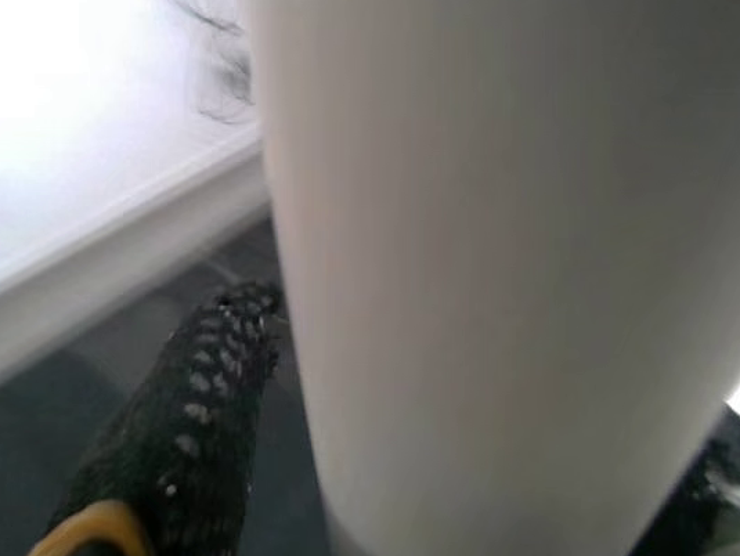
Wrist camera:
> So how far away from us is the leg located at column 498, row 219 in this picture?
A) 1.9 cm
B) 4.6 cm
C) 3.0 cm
B
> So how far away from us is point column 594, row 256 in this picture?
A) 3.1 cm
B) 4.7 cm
B
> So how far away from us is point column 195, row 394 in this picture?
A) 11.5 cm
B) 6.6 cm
B
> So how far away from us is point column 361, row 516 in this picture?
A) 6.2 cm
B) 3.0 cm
A
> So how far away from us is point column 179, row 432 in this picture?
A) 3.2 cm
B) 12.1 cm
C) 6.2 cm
C
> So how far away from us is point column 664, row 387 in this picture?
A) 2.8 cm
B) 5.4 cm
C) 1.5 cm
B
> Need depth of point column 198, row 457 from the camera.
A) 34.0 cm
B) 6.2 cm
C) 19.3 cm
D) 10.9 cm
B
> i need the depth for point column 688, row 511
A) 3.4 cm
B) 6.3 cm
B
